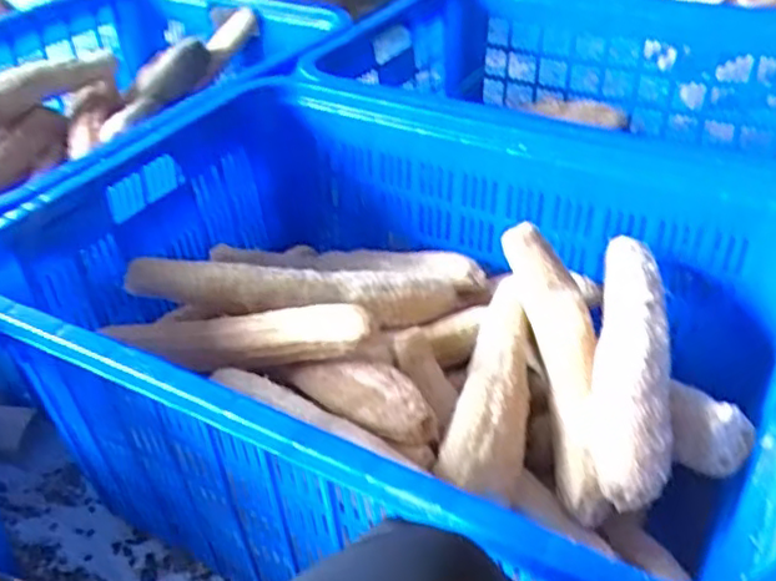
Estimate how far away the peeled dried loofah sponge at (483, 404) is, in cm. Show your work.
Endpoints: (512, 277), (448, 481)
Real span ≈ 23.5 cm
Span in pixels = √((512 - 448)² + (481 - 277)²) = 214 px
Focal length ≈ 770 px
Depth = focal length · real span / span in pixels = 770 · 23.5 / 214 = 84.6 cm
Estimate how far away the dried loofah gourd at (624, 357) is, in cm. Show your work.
Endpoints: (629, 236), (629, 511)
Real span ≈ 27.9 cm
Span in pixels = 511 - 236 = 275 px
Depth = focal length · real span / span in pixels = 770 · 27.9 / 275 = 78.1 cm
